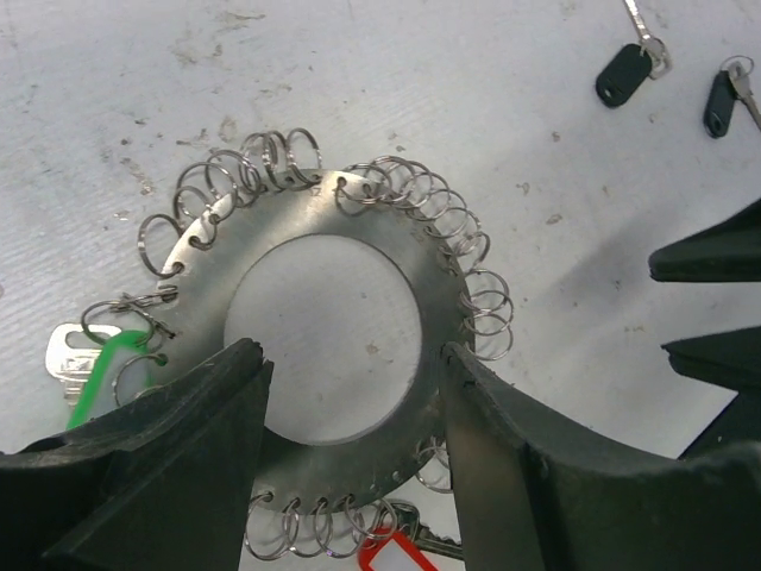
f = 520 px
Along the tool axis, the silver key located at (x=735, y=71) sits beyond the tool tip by twenty-four centimetres.
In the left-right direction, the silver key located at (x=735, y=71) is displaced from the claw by twenty-four centimetres to the right.
